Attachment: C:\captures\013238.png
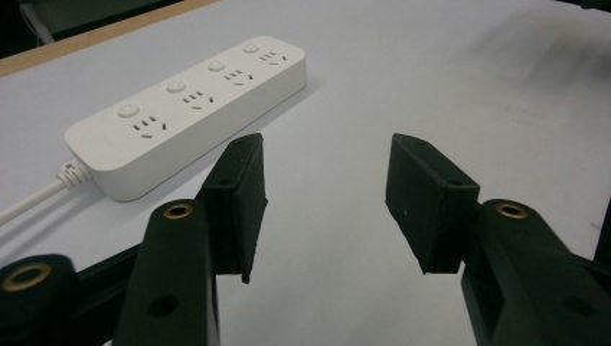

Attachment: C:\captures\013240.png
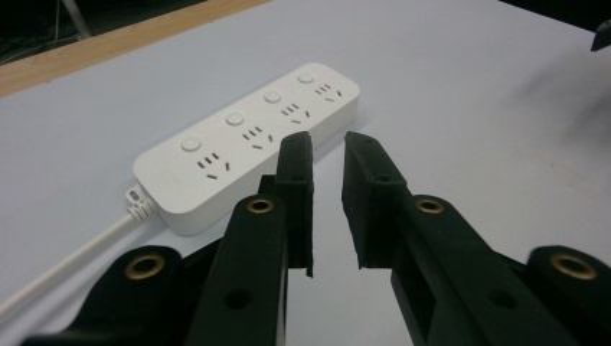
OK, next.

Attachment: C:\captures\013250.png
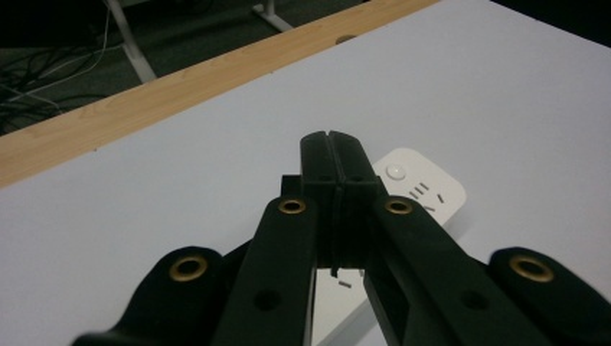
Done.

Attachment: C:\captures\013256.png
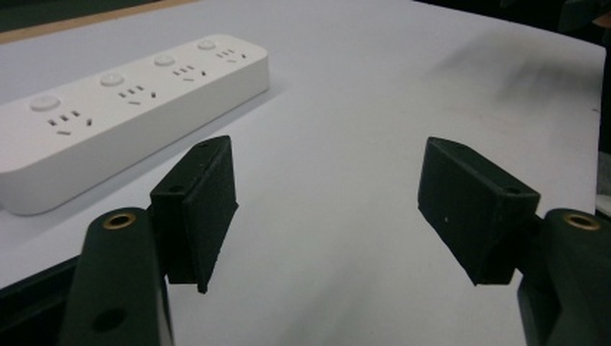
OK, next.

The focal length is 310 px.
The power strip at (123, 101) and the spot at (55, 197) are 6.8 centimetres apart.
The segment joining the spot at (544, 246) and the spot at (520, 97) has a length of 29.4 centimetres.
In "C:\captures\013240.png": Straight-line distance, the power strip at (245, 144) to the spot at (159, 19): 33.5 centimetres.
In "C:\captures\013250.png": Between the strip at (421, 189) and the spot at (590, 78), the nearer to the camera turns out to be the strip at (421, 189).
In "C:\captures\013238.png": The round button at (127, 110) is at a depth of 23.1 centimetres.
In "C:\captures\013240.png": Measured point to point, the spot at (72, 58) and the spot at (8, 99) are 10.1 centimetres apart.
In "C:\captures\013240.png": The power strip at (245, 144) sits 24.4 centimetres from the camera.
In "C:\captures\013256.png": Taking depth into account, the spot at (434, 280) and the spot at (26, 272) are 19.2 centimetres apart.
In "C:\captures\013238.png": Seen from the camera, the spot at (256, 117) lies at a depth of 27.0 centimetres.
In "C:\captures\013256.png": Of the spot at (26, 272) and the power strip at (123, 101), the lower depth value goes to the spot at (26, 272).
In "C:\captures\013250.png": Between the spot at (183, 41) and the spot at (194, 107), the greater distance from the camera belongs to the spot at (183, 41).
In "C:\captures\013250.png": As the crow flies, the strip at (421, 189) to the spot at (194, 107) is 23.9 centimetres.
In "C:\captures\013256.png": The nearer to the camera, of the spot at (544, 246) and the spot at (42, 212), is the spot at (544, 246).
